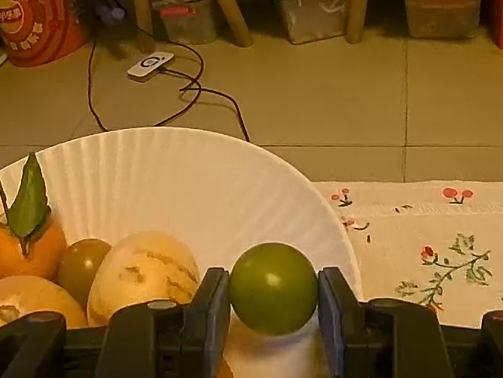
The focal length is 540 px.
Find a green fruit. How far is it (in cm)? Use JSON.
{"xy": [275, 280], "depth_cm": 13.8}
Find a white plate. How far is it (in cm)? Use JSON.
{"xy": [222, 194], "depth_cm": 22.9}
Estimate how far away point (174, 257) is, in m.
0.182
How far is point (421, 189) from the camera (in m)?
0.250
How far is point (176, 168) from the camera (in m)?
0.244
